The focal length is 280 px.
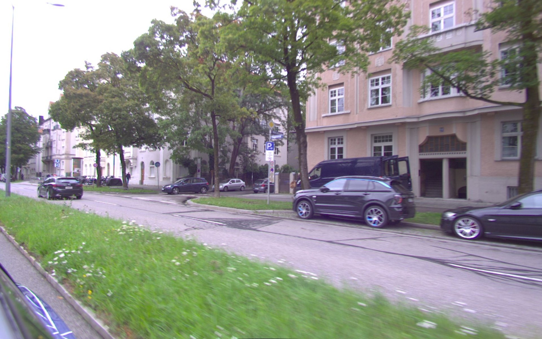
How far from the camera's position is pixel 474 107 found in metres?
15.3

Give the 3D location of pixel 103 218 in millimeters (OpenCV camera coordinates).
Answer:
(-5947, 1767, 10252)

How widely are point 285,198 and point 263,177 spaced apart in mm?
21323

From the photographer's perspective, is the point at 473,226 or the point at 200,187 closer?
the point at 473,226

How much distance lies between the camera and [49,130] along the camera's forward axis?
7966 cm

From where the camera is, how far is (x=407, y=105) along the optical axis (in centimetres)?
1748

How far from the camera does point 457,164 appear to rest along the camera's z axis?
1897 centimetres

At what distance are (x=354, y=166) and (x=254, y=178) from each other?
2493cm

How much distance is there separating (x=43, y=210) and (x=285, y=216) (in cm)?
866

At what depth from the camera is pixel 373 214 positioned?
911 cm

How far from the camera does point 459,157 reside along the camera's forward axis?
52.6 ft

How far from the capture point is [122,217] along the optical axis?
1057cm

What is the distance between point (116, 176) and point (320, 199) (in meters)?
46.0

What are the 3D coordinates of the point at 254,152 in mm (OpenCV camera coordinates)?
(-1706, -2067, 38585)

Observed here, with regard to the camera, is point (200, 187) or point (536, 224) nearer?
point (536, 224)

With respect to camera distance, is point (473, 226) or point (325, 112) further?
point (325, 112)

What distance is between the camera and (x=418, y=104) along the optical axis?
56.3 ft

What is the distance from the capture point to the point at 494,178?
14.7 metres

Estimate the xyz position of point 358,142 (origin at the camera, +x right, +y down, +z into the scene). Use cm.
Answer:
(642, -173, 1962)

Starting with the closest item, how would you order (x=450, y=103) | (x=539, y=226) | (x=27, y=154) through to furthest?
(x=539, y=226) < (x=450, y=103) < (x=27, y=154)

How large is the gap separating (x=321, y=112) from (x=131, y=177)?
1373 inches

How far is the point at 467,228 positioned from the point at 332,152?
1449 centimetres

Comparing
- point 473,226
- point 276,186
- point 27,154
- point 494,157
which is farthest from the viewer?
point 27,154
